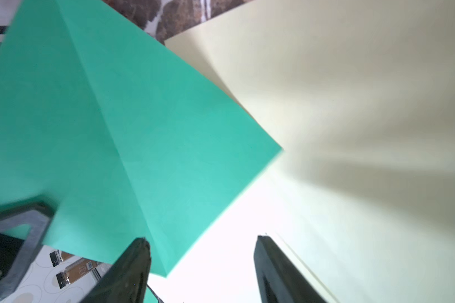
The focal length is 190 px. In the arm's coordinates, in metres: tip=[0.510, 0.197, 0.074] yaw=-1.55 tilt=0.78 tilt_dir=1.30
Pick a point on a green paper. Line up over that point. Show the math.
Green paper: at (100, 127)
Going straight down, the gripper lands at: (256, 200)
Gap right in the picture ≈ -0.069 m
Gap up in the picture ≈ 0.050 m
Picture right, in the arm's axes = (cos(yaw), sin(yaw)) = (cos(-1.55), sin(-1.55)) = (0.021, -1.000)
Picture up, in the arm's axes = (-sin(yaw), cos(yaw)) = (1.000, 0.021)
Move = gap right × picture right + gap up × picture up = -0.069 × (0.021, -1.000) + 0.050 × (1.000, 0.021) = (0.049, 0.070) m
Goal = tip + move = (0.510, 0.197) + (0.049, 0.070) = (0.559, 0.267) m
Distance to move = √(0.049² + 0.070²) = 0.085 m
Lined up already (within 0.02 m)? 0.085 ≥ 0.02, so no
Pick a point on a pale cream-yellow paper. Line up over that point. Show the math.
Pale cream-yellow paper: at (341, 58)
Going straight down, the gripper lands at: (256, 200)
Gap right in the picture ≈ 0.037 m
Gap up in the picture ≈ 0.086 m
Picture right, in the arm's axes = (cos(yaw), sin(yaw)) = (cos(-1.55), sin(-1.55)) = (0.021, -1.000)
Picture up, in the arm's axes = (-sin(yaw), cos(yaw)) = (1.000, 0.021)
Move = gap right × picture right + gap up × picture up = 0.037 × (0.021, -1.000) + 0.086 × (1.000, 0.021) = (0.087, -0.035) m
Goal = tip + move = (0.510, 0.197) + (0.087, -0.035) = (0.597, 0.162) m
Distance to move = √(0.087² + (-0.035)²) = 0.094 m
Lined up already (within 0.02 m)? 0.094 ≥ 0.02, so no
